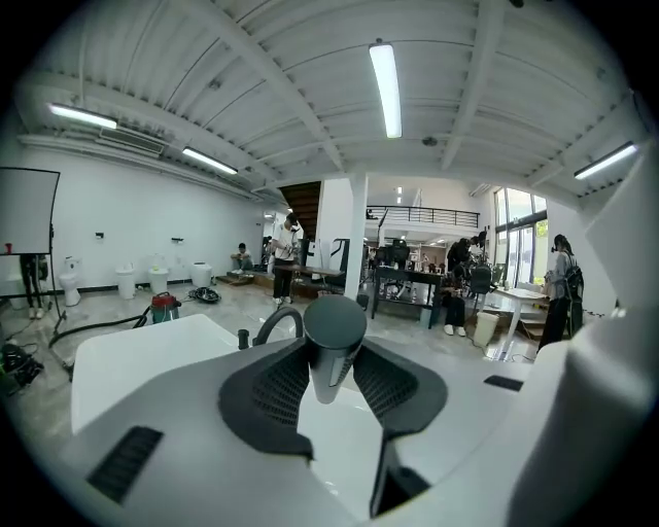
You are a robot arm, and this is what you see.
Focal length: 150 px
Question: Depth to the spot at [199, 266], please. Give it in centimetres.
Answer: Estimated at 301.0 centimetres.

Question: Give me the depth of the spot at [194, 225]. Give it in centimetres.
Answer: The depth is 313.6 centimetres.

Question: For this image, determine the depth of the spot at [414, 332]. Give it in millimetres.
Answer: Somewhere near 2040 millimetres.

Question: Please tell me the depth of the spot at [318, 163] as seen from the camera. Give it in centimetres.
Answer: Looks like 306.3 centimetres.

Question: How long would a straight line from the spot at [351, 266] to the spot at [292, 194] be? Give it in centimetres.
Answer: Roughly 282.2 centimetres.

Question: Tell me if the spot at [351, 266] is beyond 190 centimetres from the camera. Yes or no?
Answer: yes

